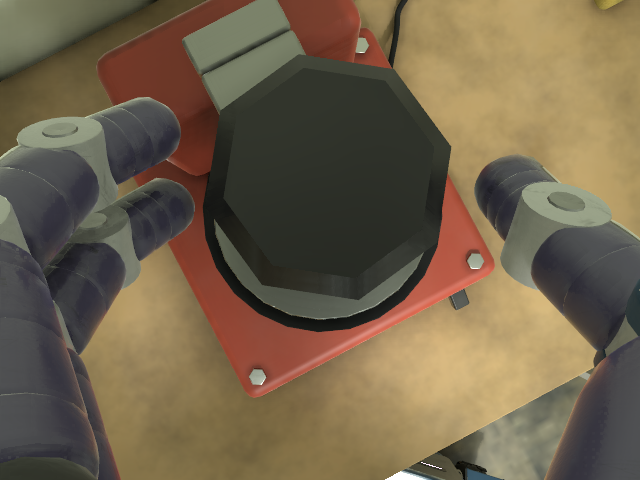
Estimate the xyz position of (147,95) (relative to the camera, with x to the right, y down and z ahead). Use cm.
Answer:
(-10.1, -8.5, 27.6)

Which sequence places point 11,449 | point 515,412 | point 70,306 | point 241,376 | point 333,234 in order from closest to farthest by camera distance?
point 11,449 → point 70,306 → point 333,234 → point 241,376 → point 515,412

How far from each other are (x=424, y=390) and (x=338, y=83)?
438 millimetres

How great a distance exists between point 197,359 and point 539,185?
1.457ft

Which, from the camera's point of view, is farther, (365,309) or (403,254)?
(365,309)

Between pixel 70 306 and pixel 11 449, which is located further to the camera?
pixel 70 306

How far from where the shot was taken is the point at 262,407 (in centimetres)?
49.0

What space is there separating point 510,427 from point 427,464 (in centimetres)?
34.9

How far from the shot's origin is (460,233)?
42.6 cm

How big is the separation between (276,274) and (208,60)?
4.08 inches

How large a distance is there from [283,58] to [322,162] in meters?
0.083

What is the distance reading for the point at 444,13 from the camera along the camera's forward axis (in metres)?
0.501

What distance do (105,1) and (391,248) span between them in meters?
0.484

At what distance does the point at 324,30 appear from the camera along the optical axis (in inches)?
10.96

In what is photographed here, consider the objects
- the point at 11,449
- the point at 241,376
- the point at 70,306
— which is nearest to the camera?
the point at 11,449

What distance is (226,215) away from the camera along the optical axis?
115 millimetres

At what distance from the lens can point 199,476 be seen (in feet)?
1.602

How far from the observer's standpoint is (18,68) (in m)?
0.495

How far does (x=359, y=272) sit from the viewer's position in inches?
4.42

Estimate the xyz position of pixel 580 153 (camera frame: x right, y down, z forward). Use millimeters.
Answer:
(276, -92, 498)

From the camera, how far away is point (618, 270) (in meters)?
0.085

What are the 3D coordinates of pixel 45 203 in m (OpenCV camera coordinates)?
(-0.048, -0.006, 0.082)

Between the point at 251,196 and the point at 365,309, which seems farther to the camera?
the point at 365,309
